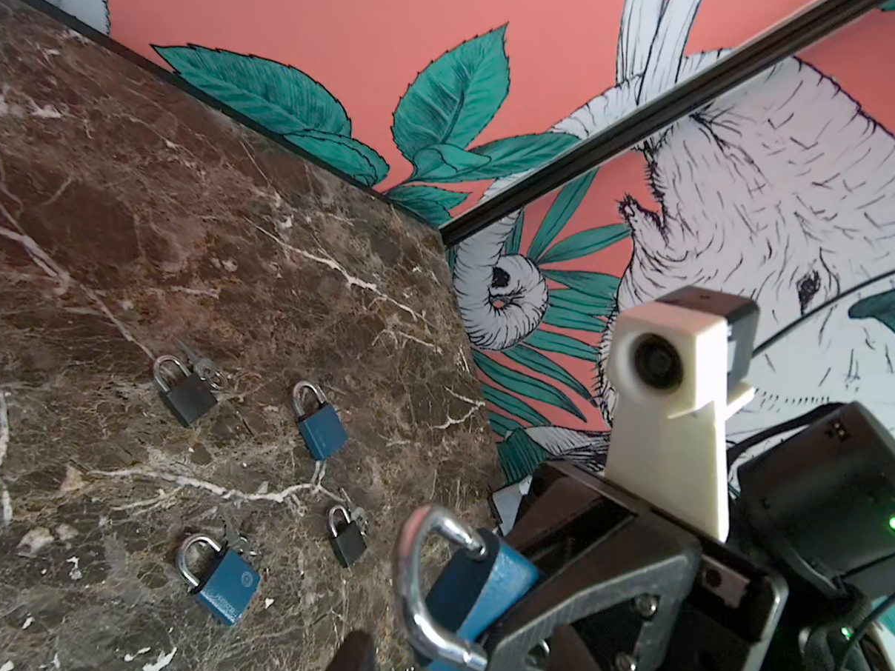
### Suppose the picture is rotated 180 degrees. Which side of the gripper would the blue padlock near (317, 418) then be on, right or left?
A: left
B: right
B

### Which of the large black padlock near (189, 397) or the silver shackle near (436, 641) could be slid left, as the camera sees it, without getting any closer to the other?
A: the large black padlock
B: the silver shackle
A

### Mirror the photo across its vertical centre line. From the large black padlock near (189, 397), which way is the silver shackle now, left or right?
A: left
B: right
A

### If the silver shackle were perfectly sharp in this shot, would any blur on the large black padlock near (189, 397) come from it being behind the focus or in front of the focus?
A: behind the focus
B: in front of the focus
A

